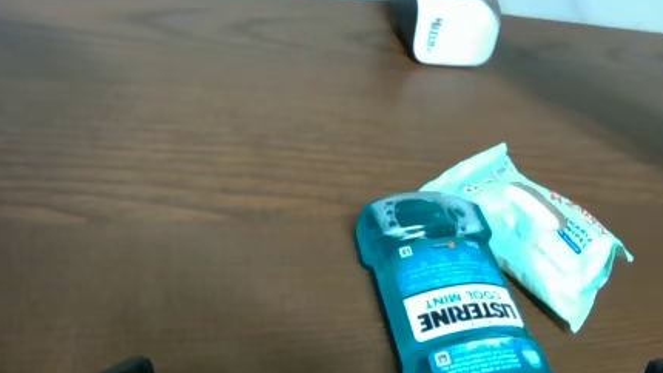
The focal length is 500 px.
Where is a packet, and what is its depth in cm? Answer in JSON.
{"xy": [555, 248], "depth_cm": 28.7}
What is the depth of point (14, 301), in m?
0.23
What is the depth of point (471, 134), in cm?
41.7
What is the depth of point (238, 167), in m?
0.33
